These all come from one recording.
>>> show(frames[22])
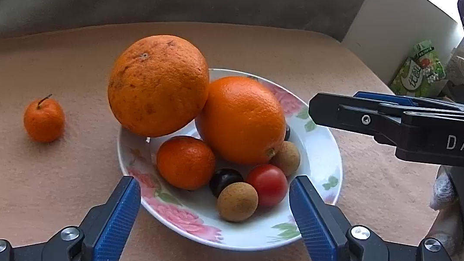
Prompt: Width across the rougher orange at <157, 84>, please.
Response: That'd be about 68 millimetres.

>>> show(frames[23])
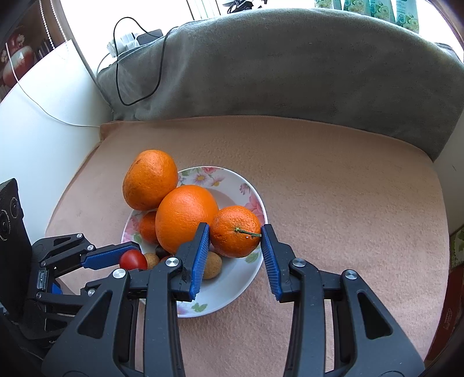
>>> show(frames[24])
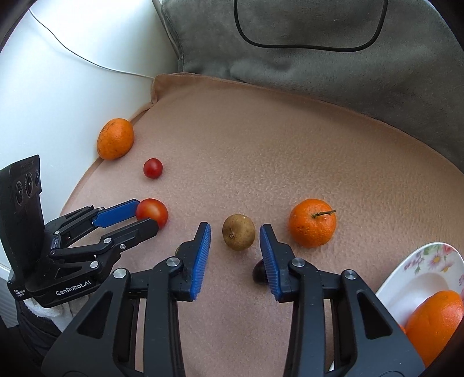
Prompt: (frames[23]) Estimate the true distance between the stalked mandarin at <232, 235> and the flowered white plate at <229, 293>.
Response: I get 64 millimetres.

